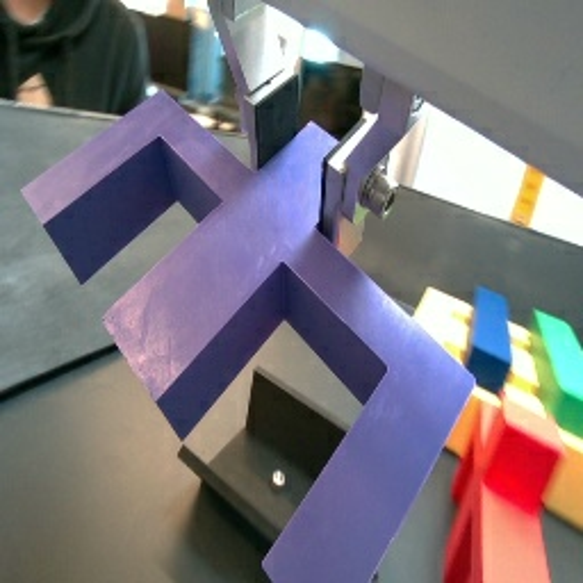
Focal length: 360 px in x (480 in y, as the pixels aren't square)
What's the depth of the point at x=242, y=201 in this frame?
Maybe 0.130 metres.
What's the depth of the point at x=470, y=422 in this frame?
Maybe 0.328 metres.
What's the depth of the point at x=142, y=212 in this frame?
Maybe 0.161 metres.
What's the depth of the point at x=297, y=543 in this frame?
Maybe 0.084 metres.
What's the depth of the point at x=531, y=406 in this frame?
Maybe 0.327 metres.
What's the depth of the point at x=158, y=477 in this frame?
Maybe 0.251 metres.
